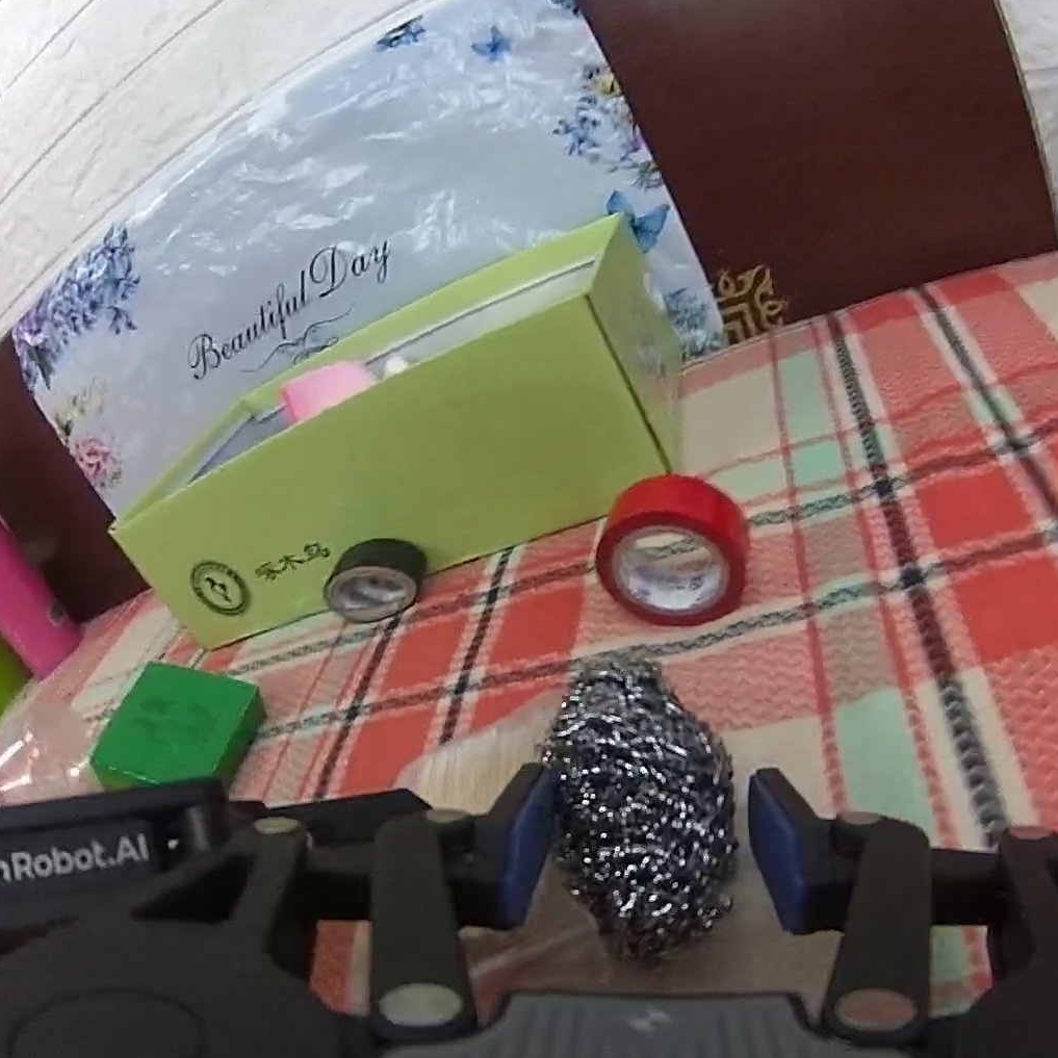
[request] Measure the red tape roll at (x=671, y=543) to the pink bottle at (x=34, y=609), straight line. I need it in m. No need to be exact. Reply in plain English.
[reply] Somewhere around 0.61m.
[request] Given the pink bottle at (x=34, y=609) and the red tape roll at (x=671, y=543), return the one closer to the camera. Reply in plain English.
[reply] Going with the red tape roll.
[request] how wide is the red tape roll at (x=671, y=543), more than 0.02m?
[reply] yes
